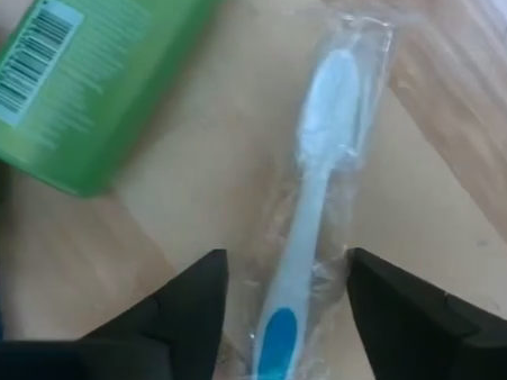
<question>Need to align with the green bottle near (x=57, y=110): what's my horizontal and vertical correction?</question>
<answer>left: 57mm; up: 45mm</answer>
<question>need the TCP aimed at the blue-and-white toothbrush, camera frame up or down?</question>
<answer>up</answer>
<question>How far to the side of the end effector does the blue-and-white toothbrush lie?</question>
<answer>right: 8mm</answer>
